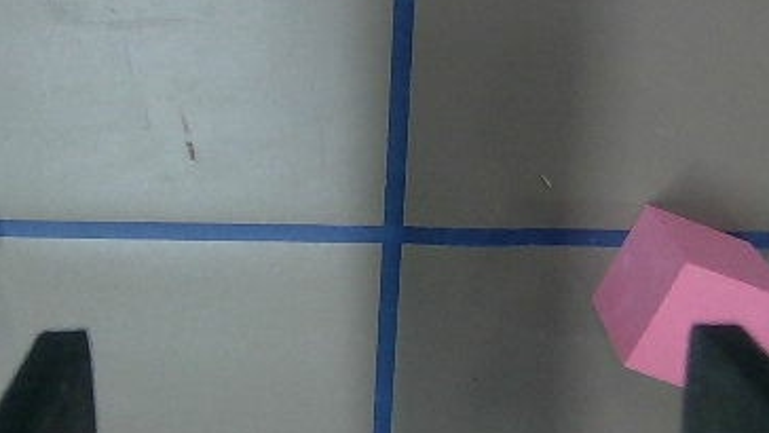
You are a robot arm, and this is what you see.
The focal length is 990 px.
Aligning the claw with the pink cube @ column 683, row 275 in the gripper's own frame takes 14.6 cm right and 9.5 cm down.
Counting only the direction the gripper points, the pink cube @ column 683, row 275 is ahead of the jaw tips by 27.3 cm.
